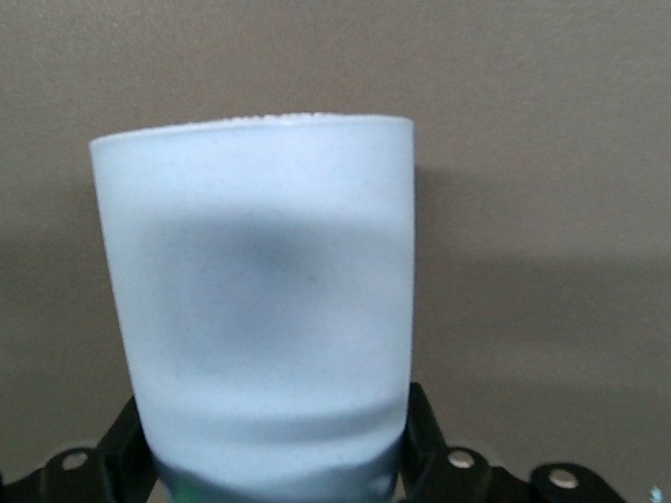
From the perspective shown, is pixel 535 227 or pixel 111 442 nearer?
pixel 111 442

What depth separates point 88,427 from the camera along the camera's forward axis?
21.0 cm

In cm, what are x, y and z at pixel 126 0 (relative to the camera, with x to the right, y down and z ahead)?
(-7.3, -8.7, 17.3)

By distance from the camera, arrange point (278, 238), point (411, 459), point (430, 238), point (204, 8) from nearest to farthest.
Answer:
point (278, 238) → point (411, 459) → point (204, 8) → point (430, 238)

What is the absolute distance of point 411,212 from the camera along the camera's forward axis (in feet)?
0.414

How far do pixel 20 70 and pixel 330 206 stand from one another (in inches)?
5.63

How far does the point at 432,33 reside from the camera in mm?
183

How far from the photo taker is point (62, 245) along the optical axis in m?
0.191

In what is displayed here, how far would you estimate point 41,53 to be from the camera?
0.175 m

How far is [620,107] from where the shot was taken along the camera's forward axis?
0.193m

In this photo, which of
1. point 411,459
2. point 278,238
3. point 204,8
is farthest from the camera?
point 204,8

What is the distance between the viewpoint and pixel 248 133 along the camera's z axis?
96 mm

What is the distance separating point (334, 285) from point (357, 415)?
0.104 feet

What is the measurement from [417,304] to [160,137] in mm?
134

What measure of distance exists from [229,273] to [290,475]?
1.94 inches

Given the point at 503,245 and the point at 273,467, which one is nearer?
the point at 273,467

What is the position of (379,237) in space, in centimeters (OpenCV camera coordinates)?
(0.9, -0.3, 11.3)

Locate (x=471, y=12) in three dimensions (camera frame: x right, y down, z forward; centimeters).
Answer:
(4.7, -8.4, 18.2)

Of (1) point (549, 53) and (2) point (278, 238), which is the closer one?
(2) point (278, 238)

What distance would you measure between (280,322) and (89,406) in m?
0.140

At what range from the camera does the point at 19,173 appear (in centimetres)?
18.4

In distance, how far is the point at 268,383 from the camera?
113 mm
